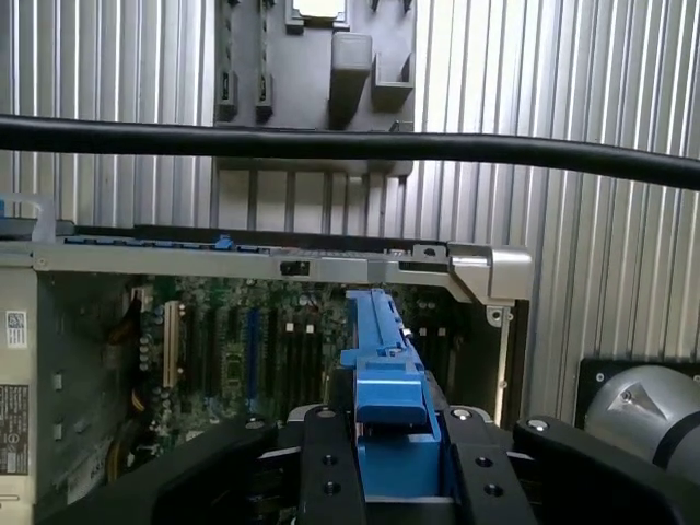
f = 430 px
Camera distance of the spot at x=281, y=340?
A: 0.987 m
B: 0.450 m
C: 2.166 m
D: 0.205 m
B
Determine whether the spot at x=131, y=483 or the spot at x=528, y=463 is closer to the camera.
A: the spot at x=131, y=483
B: the spot at x=528, y=463
A
what depth is the spot at x=177, y=429 at
A: 0.655 m
B: 0.452 m
B
how far apart the spot at x=281, y=340 and the spot at x=528, y=463
A: 1.745 m
B: 0.368 m
C: 0.801 m
B
What's the straight distance from the spot at x=54, y=38 over to the spot at x=408, y=189?
A: 0.193 m
B: 0.391 m
C: 0.095 m
B
Please tell me the depth of the spot at x=408, y=189 as seen from the camera.
A: 0.270 m
B: 0.156 m
C: 0.467 m
D: 0.809 m
C
From where this photo was taken, how far away is the spot at x=574, y=261?
A: 0.241 m
B: 0.976 m
C: 0.485 m
C
Determine the distance from the spot at x=574, y=261 to the spot at x=177, y=429.
A: 0.313 m
B: 0.713 m
C: 1.076 m
D: 0.472 m
D
